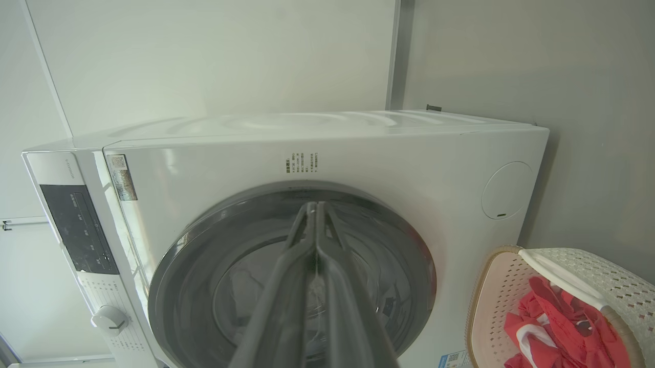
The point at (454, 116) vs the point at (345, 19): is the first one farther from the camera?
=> no
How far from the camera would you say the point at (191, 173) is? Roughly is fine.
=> 0.36 m
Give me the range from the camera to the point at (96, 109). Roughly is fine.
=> 0.81 m
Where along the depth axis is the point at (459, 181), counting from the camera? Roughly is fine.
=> 0.43 m
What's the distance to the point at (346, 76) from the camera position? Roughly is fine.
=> 0.91 m
